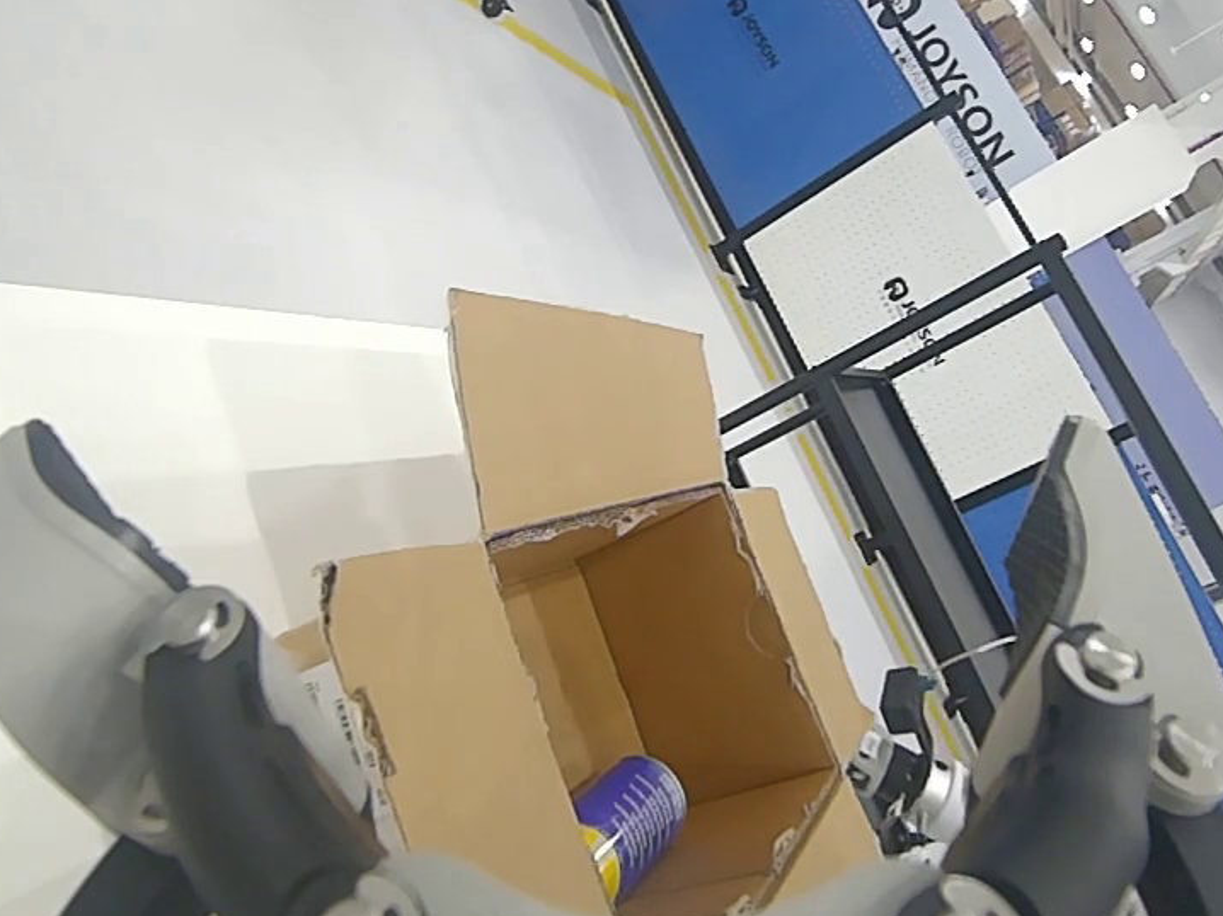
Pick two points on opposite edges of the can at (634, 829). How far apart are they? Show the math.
True span ≈ 6.3 cm
Edge pixels: (589, 784), (660, 855)
Span in the image = √((660 - 589)² + (855 - 784)²) = 100 px
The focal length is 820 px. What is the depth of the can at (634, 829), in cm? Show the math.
Depth = focal length · true span / span in the image = 820 · 6.3 / 100 = 51.7 cm
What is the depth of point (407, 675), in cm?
28.1
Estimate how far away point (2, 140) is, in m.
1.140
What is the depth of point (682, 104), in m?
3.701
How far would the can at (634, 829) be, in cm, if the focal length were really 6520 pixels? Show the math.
Depth = focal length · true span / span in the image = 6520 · 6.3 / 100 = 410.8 cm
